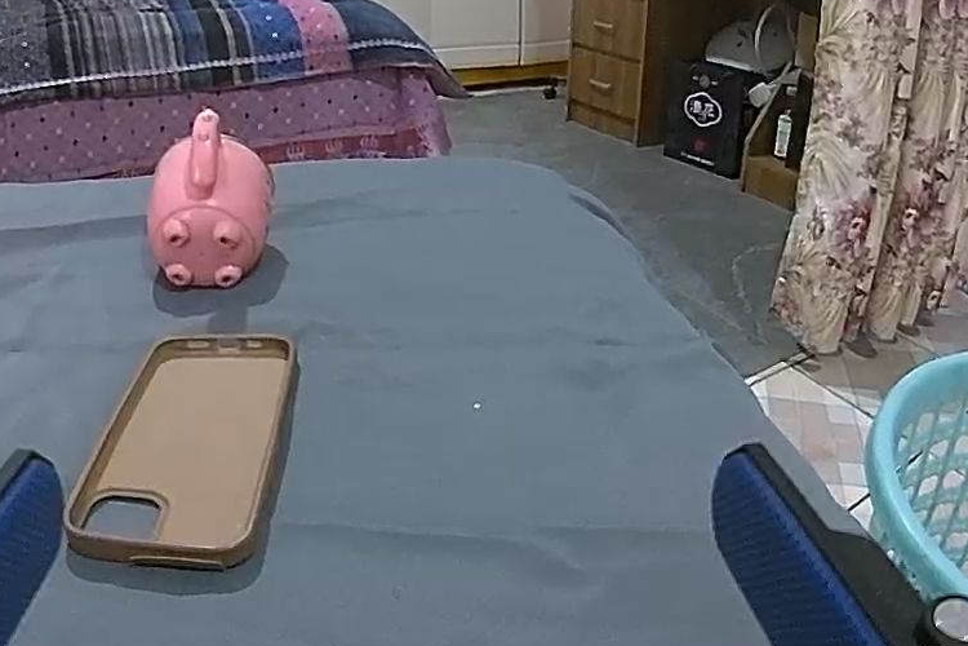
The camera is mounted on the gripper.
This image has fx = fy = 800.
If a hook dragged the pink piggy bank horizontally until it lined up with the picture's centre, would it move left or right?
right
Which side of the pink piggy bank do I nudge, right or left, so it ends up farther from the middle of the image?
right
